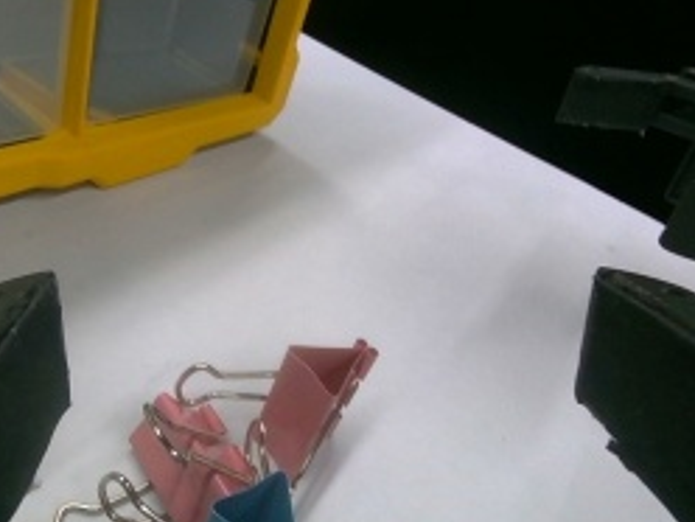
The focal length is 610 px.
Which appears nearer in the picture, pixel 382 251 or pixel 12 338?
pixel 12 338

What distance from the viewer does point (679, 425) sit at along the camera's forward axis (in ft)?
0.267

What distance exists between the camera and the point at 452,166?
0.414m

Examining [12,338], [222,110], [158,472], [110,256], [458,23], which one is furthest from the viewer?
[458,23]

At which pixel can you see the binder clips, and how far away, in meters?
[242, 467], 0.173 meters

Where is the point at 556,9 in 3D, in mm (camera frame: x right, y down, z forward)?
(243, -298, 758)

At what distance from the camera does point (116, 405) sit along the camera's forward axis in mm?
181

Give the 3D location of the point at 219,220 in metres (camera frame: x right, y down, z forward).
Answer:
(-0.060, -0.019, 0.277)

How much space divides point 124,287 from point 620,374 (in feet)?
0.584

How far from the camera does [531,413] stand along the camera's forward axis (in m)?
0.250

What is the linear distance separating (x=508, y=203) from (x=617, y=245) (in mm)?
72

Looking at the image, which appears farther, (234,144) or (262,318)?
(234,144)

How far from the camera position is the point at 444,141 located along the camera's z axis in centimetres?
44.4

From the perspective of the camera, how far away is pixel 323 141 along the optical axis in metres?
0.379

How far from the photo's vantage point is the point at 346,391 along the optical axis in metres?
0.172

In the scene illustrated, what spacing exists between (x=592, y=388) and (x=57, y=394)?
8.0 centimetres

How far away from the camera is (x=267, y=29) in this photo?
317 millimetres

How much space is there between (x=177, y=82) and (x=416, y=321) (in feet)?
0.519
